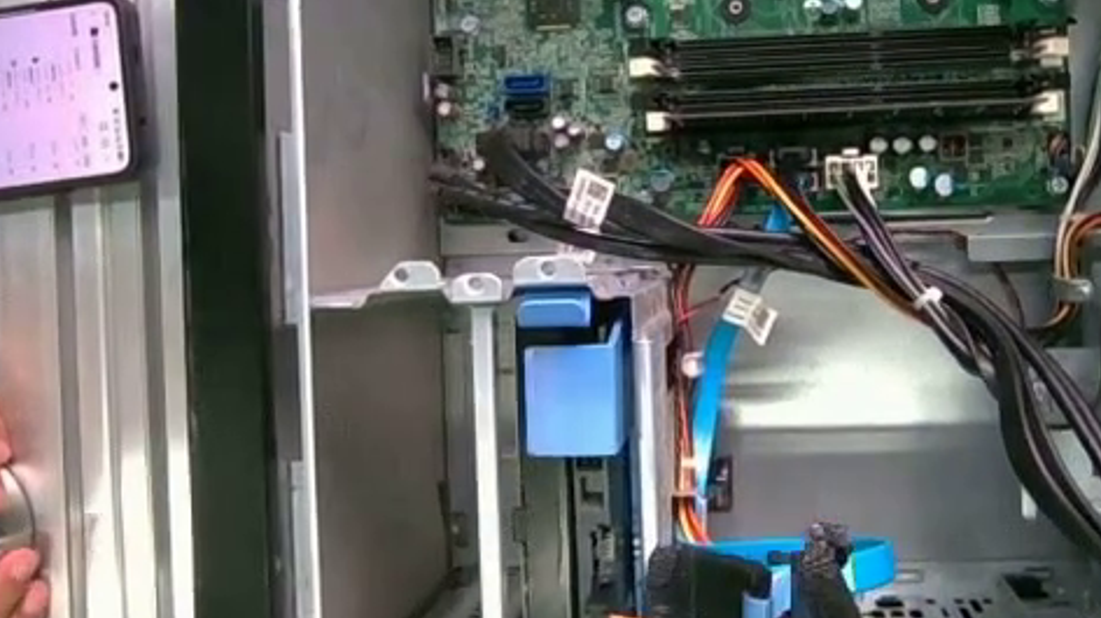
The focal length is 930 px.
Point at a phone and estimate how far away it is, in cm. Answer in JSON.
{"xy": [38, 75], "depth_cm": 38.4}
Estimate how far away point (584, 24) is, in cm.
36.0
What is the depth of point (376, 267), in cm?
30.4
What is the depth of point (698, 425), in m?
0.308
